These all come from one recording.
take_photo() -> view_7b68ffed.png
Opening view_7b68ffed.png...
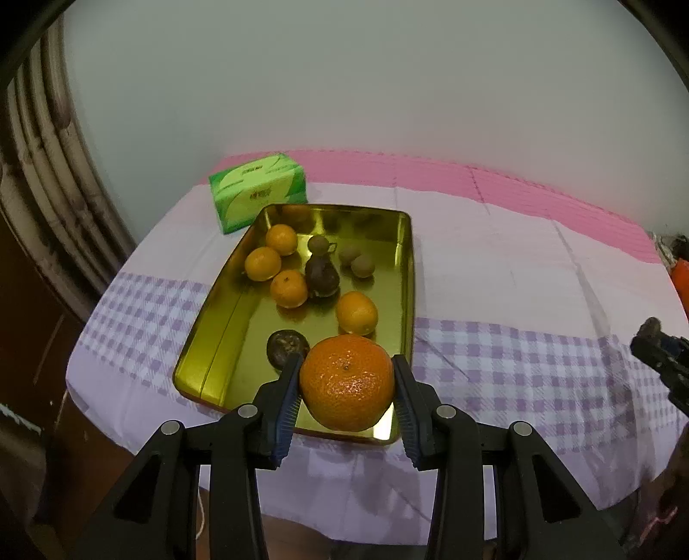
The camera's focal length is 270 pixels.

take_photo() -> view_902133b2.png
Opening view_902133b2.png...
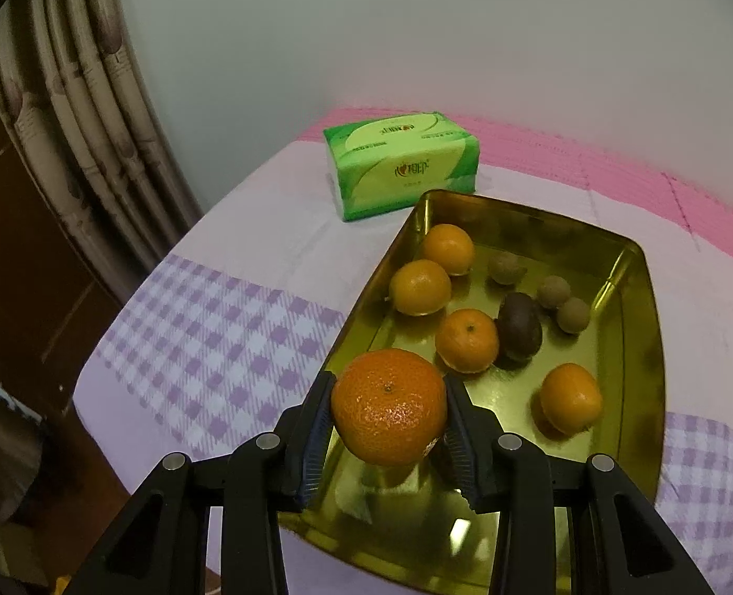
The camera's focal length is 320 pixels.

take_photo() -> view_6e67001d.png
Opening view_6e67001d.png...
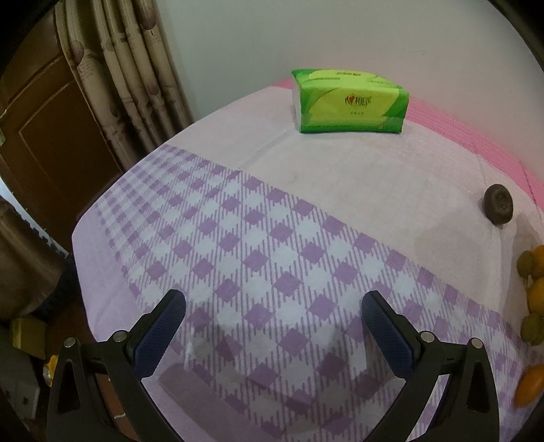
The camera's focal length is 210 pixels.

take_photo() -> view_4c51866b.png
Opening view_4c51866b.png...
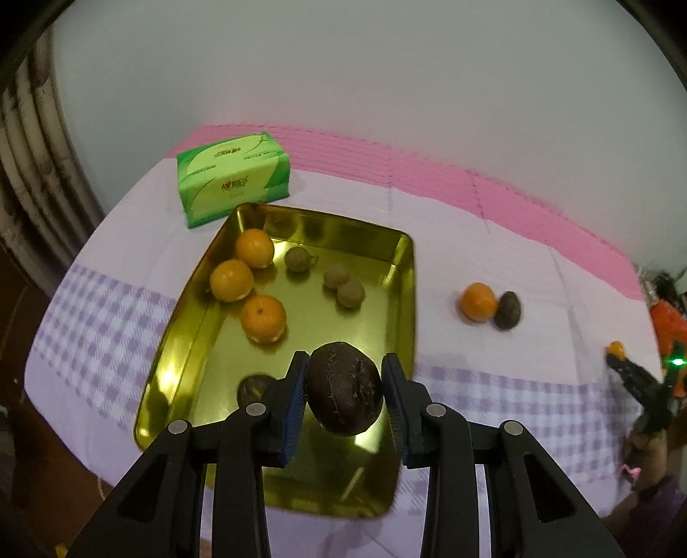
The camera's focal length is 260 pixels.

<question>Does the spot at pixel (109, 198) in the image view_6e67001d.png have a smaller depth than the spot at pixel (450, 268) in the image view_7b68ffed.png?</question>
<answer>Yes</answer>
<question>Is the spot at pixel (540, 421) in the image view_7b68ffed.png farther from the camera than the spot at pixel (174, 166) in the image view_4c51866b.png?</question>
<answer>No</answer>
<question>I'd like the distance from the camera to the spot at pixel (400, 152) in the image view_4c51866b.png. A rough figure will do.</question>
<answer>0.43 meters</answer>
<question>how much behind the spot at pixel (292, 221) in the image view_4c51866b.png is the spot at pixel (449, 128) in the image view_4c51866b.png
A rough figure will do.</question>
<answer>0.13 meters</answer>
